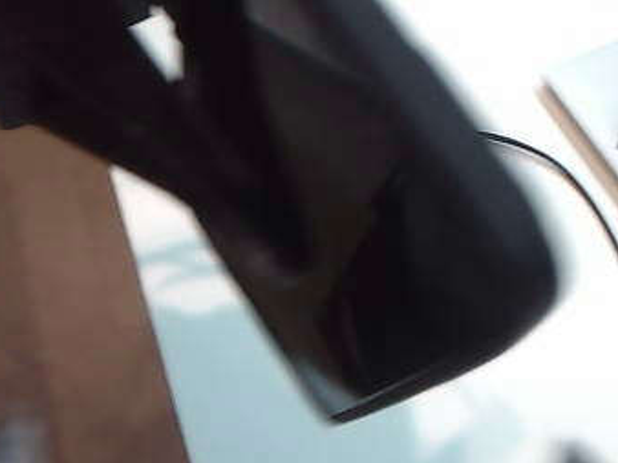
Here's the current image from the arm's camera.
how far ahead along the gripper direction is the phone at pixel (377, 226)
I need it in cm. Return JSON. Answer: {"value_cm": 4.4}
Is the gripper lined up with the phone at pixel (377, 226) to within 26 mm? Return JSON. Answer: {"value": true}
